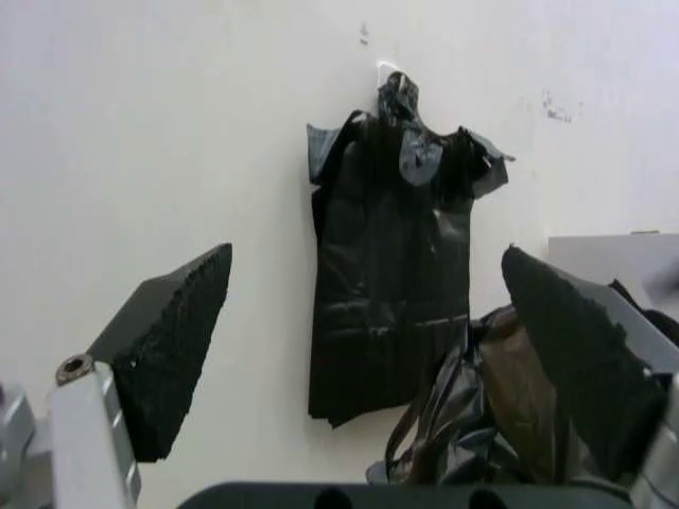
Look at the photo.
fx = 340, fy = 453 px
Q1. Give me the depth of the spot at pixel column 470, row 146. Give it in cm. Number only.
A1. 54.3

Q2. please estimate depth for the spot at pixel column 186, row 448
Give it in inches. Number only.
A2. 17.1

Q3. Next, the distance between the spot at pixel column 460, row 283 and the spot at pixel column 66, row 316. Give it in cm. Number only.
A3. 55.8

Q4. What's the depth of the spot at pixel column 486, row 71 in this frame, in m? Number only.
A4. 0.741

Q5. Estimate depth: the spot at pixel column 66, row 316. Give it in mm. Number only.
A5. 372

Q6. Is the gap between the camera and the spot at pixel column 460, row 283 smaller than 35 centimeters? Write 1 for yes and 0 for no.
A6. 0

